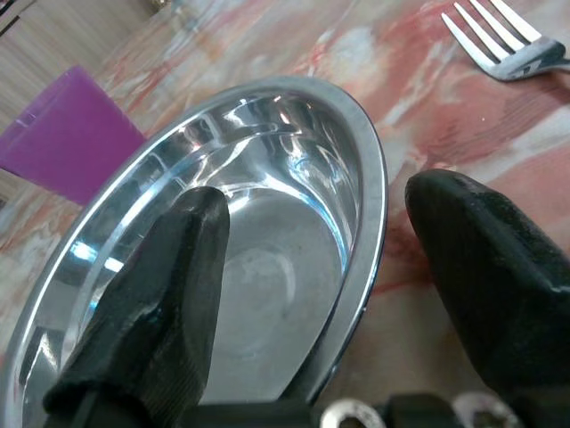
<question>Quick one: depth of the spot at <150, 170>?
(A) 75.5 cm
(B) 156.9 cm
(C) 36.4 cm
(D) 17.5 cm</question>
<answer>D</answer>
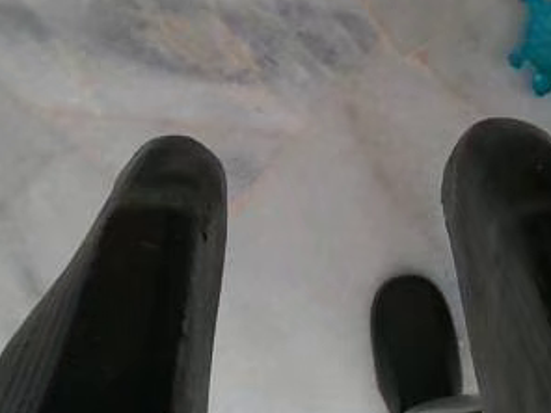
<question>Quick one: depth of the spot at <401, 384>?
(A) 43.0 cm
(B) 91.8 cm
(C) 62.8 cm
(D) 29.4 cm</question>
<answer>C</answer>
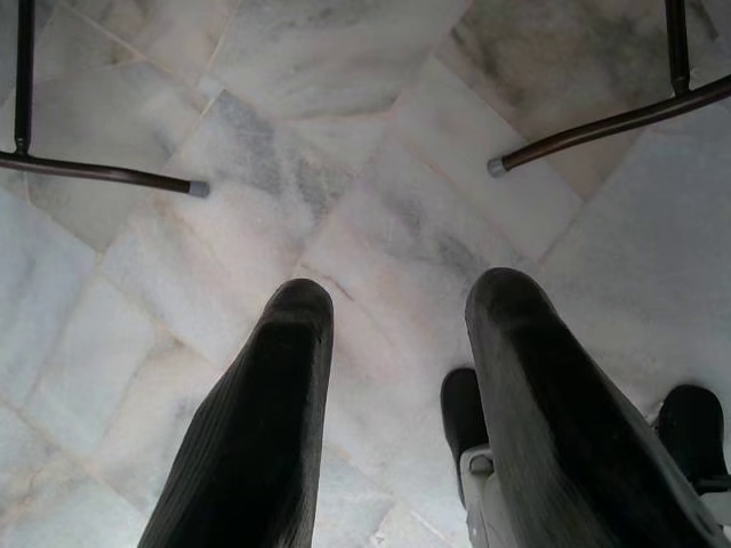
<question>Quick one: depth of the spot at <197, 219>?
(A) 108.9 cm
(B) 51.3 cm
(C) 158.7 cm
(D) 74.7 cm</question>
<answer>D</answer>
